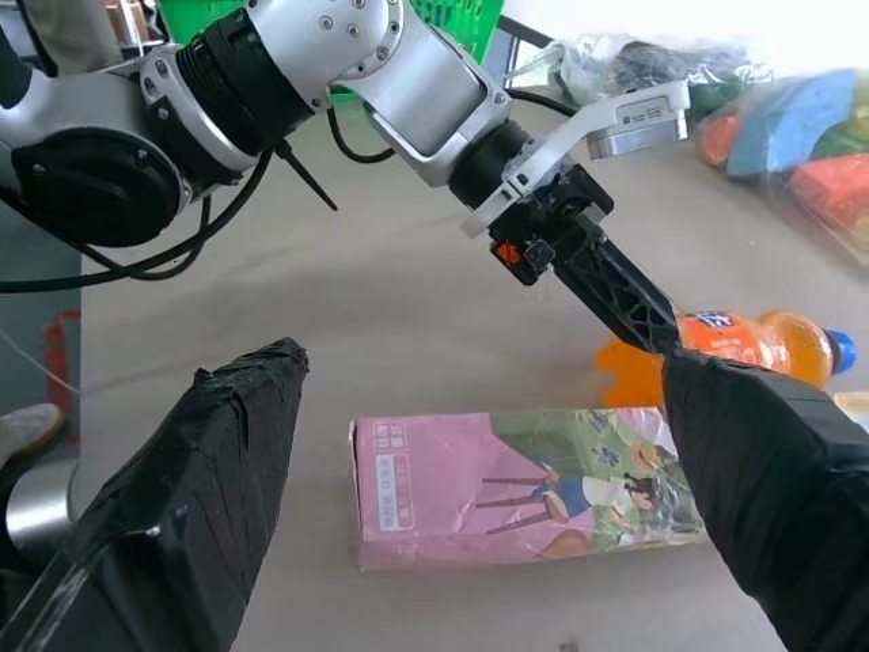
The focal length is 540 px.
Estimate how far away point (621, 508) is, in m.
0.218
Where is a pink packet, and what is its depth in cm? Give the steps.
Pixel: (459, 489)
Opposite edges: (524, 415), (531, 560)
Apparent size = sqrt((531 - 524)**2 + (560 - 415)**2) = 145 px
True size ~ 5.9 cm
Distance = focal length * true size / apparent size = 540 * 5.9 / 145 = 22.0 cm
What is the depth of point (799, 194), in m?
0.505
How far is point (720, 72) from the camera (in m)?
0.593
